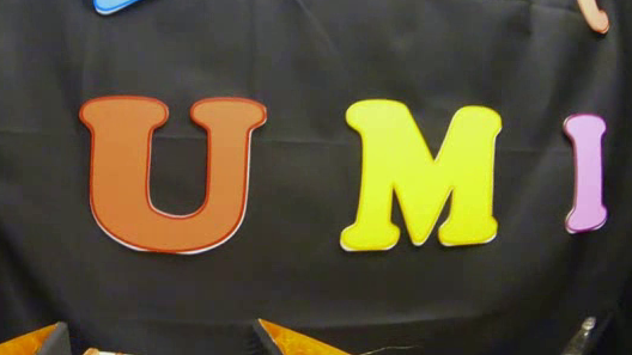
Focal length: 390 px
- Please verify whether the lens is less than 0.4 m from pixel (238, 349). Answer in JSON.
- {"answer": false}
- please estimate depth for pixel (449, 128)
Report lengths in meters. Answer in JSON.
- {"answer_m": 0.681}
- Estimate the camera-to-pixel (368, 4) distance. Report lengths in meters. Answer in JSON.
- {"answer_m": 0.628}
